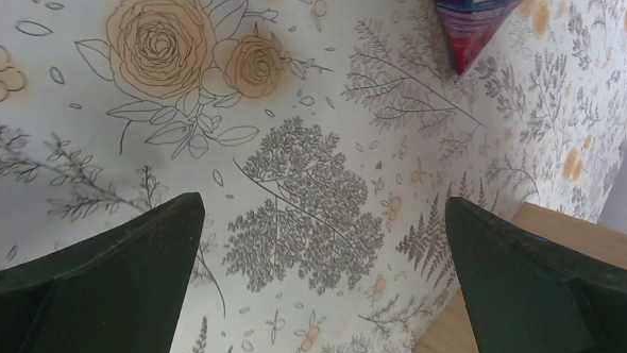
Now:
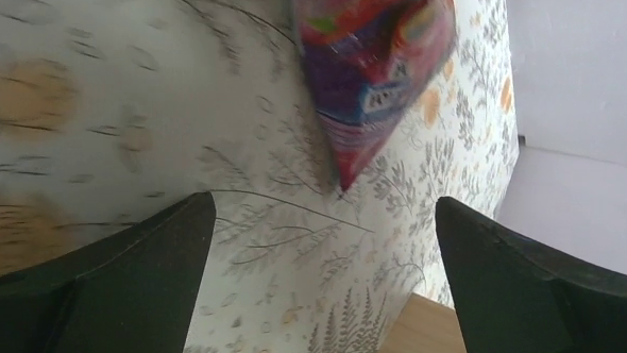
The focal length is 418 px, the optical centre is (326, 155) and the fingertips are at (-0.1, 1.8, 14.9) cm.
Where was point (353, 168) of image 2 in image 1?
[466, 53]
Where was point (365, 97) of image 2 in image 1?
out of view
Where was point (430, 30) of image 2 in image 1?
out of view
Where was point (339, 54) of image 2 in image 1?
out of view
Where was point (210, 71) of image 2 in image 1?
out of view
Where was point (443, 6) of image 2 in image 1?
out of view
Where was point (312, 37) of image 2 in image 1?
out of view
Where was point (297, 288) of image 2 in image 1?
[421, 155]
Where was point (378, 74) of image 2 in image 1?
out of view
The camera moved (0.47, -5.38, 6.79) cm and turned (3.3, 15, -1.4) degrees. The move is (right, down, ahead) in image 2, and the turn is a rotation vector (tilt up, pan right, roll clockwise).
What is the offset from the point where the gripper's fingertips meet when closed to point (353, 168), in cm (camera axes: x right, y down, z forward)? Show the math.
Same point in image 1: (466, 53)
Lens distortion: small
With the camera's turn undone = (466, 53) rotated by (-3.3, -15, 1.4) degrees = (353, 85)
Shift in y = 85 - 168 = -83 px
Pixels from centre = 85 - 155 = -70 px
Depth = (focal length * move down - pixels from centre * move ahead) / shift = (418 * (-5.38) - (-70) * 6.79) / (-83) = (-2248.84 - (-475.3)) / (-83) = -1773.54 / (-83) = 21.4 cm
Right of the camera = (x - centre x) * depth / focal length = (353 - 326) * 21.4 / 418 = 1.4 cm
Down from the camera = (y - centre y) * depth / focal length = (168 - 155) * 21.4 / 418 = 0.7 cm
From the fingertips = (right, down, depth) - fingertips = (1.4, 0.7, 21.4) - (-0.1, 1.8, 14.9) = (1.5, -1.1, 6.5) cm
Would closing now pinch that exact spot? no
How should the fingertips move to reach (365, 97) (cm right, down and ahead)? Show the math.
Same point in image 1: out of view, so can't triangulate
Estimated depth ≈ 18.6 cm
Right of the camera = (x - centre x) * depth / focal length = (365 - 326) * 18.6 / 418 = 1.7 cm
Down from the camera = (y - centre y) * depth / focal length = (97 - 155) * 18.6 / 418 = -2.6 cm
From the fingertips = (right, down, depth) - fingertips = (1.7, -2.6, 18.6) - (-0.1, 1.8, 14.9) = (1.8, -4.4, 3.7) cm
Would closing now pinch that exact spot? no
